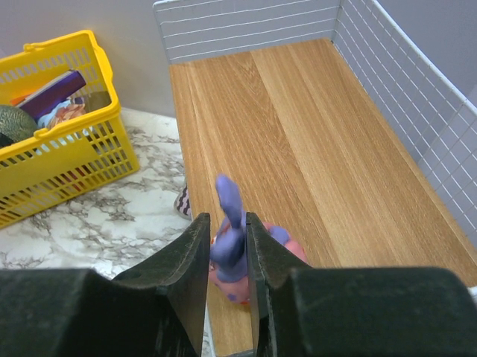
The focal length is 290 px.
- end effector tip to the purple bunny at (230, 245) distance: 0.014 meters.
